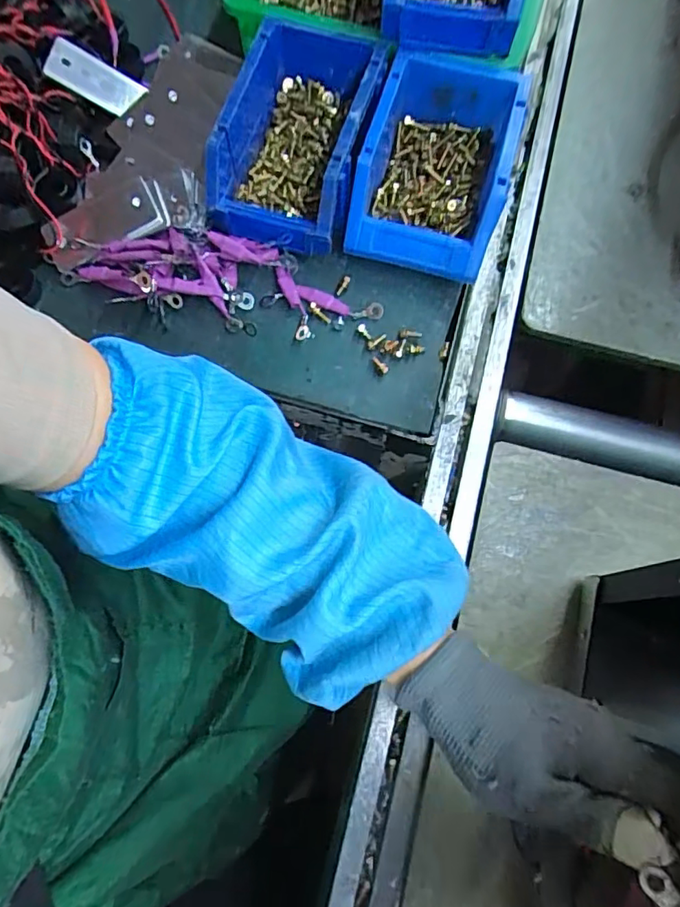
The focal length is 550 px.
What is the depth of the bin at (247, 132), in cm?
43.9
